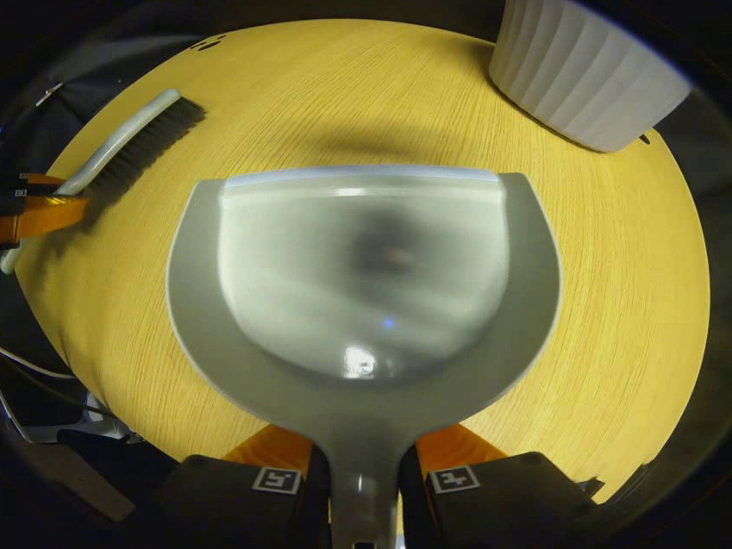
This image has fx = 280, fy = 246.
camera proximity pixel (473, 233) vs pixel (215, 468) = Pixel (215, 468)
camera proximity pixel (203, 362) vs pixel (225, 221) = Pixel (203, 362)
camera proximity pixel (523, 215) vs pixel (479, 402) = Pixel (479, 402)
